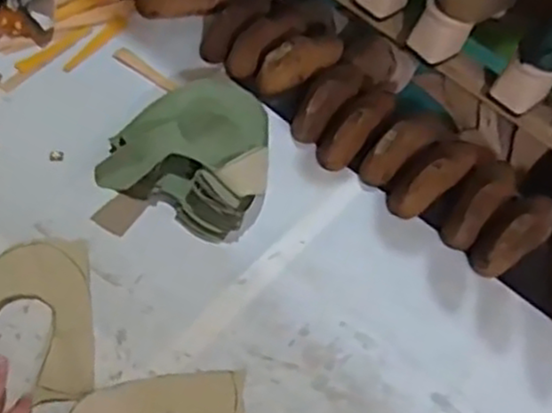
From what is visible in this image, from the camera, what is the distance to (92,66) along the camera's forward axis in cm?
90.7

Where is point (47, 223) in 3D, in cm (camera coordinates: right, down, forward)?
(-25.5, 1.8, 77.1)

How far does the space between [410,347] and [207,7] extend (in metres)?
0.526

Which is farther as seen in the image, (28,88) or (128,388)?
(28,88)

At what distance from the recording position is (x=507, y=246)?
0.790 meters

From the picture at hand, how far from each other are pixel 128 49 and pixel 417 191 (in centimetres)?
41.1

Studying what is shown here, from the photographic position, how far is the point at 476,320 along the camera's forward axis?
77.6cm

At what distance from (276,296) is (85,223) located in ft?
0.742

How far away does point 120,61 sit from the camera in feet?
3.010

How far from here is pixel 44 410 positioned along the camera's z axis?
653mm

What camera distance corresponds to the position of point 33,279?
72.6 centimetres

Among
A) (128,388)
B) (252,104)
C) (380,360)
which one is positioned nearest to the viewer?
(128,388)

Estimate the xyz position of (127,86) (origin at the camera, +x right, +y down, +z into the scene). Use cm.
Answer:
(-18.7, -15.1, 89.3)

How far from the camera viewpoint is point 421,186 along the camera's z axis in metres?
0.821

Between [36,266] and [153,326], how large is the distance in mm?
144

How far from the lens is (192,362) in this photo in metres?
0.707

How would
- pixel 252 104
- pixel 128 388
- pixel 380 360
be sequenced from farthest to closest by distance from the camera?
pixel 252 104
pixel 380 360
pixel 128 388

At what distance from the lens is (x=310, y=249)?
2.638ft

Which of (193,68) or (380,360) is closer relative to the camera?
(380,360)

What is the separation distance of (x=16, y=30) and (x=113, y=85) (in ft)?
0.507

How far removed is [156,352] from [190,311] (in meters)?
0.059

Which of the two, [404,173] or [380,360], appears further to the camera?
[404,173]

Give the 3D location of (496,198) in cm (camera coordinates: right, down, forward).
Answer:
(24.5, -0.7, 84.3)
